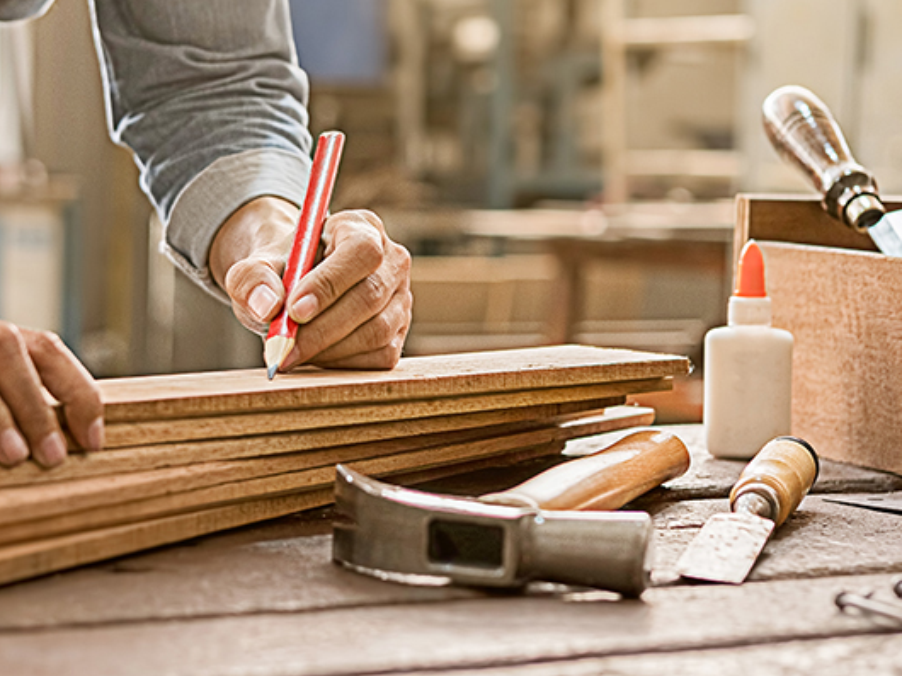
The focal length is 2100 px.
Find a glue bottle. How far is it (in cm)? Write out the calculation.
Pixel: (746, 370)
Edges: (741, 457), (754, 242)
Apparent size = sqrt((754 - 741)^2 + (457 - 242)^2) = 215 px
True size: about 12.5 cm
Depth = focal length * true size / apparent size = 2100 * 12.5 / 215 = 122.1 cm
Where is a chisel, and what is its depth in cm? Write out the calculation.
Pixel: (753, 513)
Edges: (700, 579), (805, 441)
Apparent size = sqrt((805 - 700)^2 + (579 - 441)^2) = 173 px
True size: about 8.6 cm
Depth = focal length * true size / apparent size = 2100 * 8.6 / 173 = 104.4 cm
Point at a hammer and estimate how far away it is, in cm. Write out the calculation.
Pixel: (514, 523)
Edges: (334, 544), (688, 465)
Apparent size = sqrt((688 - 334)^2 + (544 - 465)^2) = 363 px
True size: about 16.2 cm
Depth = focal length * true size / apparent size = 2100 * 16.2 / 363 = 93.7 cm
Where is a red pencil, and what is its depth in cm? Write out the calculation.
Pixel: (305, 244)
Edges: (269, 378), (334, 133)
Apparent size = sqrt((334 - 269)^2 + (378 - 133)^2) = 253 px
True size: about 14.1 cm
Depth = focal length * true size / apparent size = 2100 * 14.1 / 253 = 117.0 cm
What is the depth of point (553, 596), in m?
0.926
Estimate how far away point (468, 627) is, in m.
0.889
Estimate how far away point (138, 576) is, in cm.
94.5
